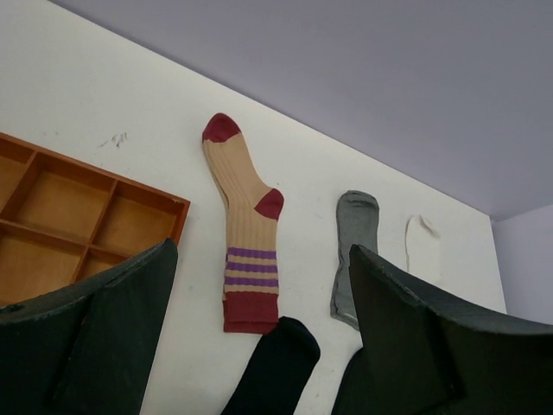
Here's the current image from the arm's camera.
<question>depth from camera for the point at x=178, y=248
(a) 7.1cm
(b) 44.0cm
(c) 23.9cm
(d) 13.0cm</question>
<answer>(b)</answer>
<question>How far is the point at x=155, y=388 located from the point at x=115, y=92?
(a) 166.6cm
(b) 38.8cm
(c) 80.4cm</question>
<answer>(b)</answer>
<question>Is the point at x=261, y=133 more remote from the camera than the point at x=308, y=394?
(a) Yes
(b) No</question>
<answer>(a)</answer>
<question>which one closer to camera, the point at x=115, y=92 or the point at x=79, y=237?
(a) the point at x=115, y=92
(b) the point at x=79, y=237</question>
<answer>(b)</answer>
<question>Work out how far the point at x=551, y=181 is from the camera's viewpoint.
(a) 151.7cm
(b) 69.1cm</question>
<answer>(b)</answer>
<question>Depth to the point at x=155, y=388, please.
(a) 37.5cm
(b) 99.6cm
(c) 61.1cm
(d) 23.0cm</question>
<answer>(a)</answer>
